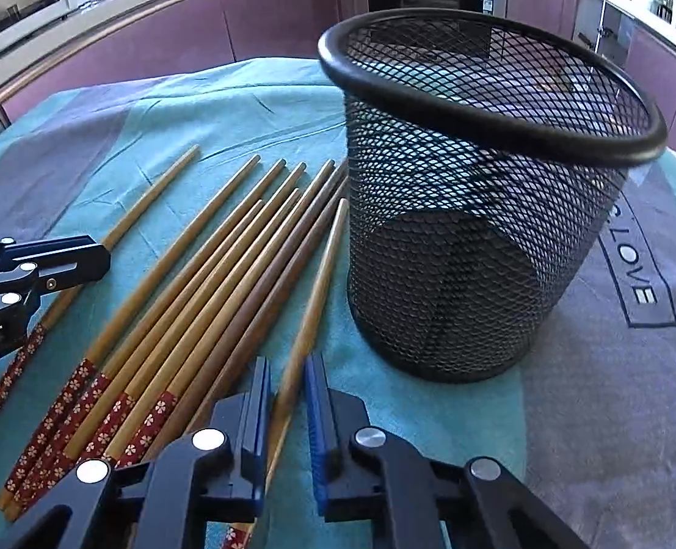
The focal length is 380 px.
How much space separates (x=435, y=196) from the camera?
0.231 feet

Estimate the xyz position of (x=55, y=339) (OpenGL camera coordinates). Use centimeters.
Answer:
(-12.1, -2.9, -12.8)

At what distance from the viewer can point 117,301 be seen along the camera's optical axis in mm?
140

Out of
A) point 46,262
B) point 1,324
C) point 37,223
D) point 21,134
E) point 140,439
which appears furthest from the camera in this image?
point 21,134

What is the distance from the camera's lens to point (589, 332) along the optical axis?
12.5cm

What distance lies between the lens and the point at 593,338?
0.404 feet

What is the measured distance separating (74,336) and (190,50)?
36.08 inches

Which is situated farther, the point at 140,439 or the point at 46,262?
the point at 46,262

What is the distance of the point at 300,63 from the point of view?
0.857ft

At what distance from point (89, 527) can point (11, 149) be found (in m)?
0.375

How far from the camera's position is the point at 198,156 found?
0.202m

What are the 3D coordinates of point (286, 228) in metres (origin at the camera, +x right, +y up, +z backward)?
(-0.022, 0.020, -0.158)

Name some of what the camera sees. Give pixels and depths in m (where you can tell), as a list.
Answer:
- outermost chopstick (313, 298): 0.136 m
- black mesh cup (483, 195)

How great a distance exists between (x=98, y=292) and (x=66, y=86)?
618 millimetres

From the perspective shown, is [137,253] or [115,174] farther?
[115,174]

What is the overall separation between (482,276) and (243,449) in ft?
0.212

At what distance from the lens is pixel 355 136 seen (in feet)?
0.264

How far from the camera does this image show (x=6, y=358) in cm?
11.9
